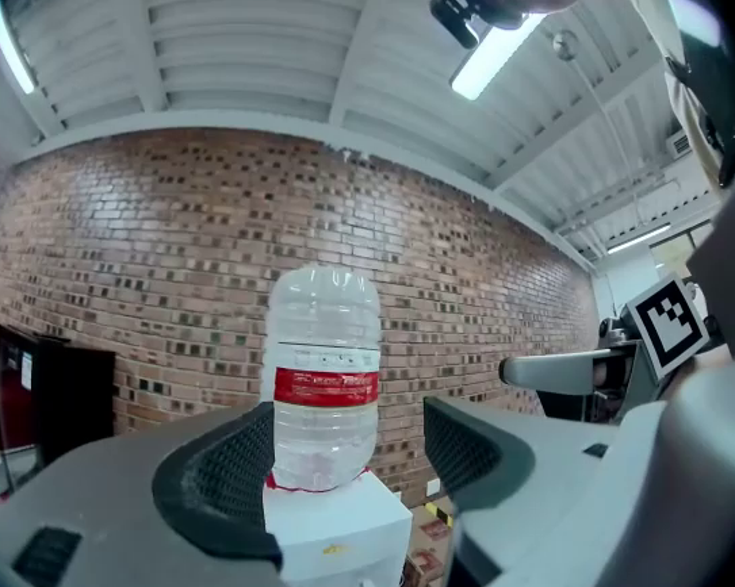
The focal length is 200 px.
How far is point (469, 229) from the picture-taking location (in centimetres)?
148.6

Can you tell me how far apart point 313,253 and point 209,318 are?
1.803 ft

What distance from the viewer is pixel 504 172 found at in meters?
1.762

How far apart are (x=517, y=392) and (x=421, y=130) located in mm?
2278

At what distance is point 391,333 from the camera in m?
0.996

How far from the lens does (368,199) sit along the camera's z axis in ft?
3.857

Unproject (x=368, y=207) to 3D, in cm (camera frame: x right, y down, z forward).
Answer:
(1.1, -50.7, 115.6)

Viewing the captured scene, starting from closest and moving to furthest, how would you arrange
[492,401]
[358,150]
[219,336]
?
[219,336], [492,401], [358,150]

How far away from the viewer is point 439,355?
42.13 inches

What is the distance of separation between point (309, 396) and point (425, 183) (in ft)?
5.318

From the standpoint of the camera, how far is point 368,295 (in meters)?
0.393

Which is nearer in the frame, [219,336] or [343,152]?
[219,336]

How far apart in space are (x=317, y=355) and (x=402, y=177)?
1.440m

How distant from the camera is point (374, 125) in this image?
1.452m

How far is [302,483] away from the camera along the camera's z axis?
27.4 cm

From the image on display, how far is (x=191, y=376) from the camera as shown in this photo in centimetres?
61.8

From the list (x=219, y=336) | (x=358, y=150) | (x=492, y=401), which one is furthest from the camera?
(x=358, y=150)

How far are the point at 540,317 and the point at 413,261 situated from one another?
1.547m

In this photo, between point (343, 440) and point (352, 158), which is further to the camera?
point (352, 158)

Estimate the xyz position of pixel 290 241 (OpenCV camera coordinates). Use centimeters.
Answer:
(-36.6, -25.2, 92.2)

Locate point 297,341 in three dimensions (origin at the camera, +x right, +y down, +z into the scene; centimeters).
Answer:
(-11.5, 7.9, 31.8)

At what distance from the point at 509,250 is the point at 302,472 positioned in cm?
212.4

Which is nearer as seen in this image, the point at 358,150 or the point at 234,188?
the point at 234,188
